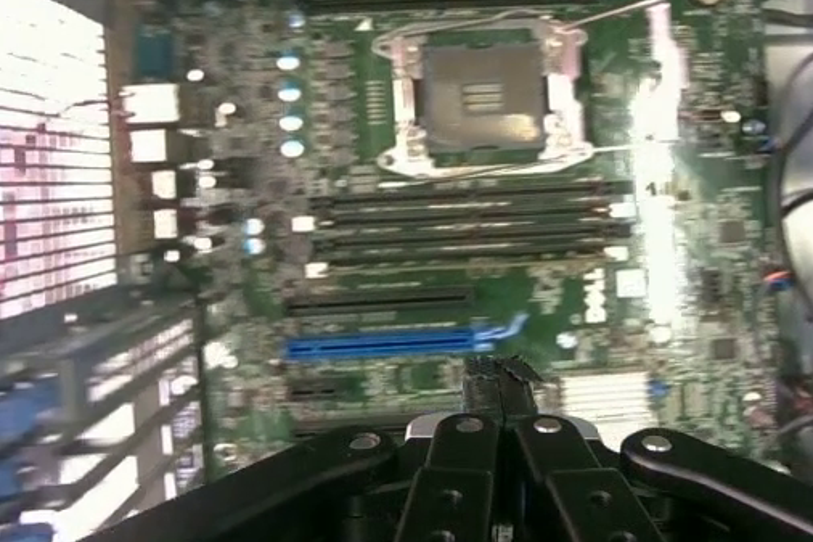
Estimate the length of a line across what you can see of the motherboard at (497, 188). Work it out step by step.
True size: about 27.6 cm
Edges: (196, 196), (761, 182)
Size in pixels = sqrt((761 - 196)^2 + (196 - 182)^2) = 565 px
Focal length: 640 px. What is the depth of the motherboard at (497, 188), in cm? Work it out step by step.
Depth = focal length * true size / size in pixels = 640 * 27.6 / 565 = 31.3 cm
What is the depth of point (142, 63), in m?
0.293
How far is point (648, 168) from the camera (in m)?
0.312
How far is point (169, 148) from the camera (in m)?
0.282
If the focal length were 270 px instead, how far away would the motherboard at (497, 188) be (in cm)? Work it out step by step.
Depth = focal length * true size / size in pixels = 270 * 27.6 / 565 = 13.2 cm
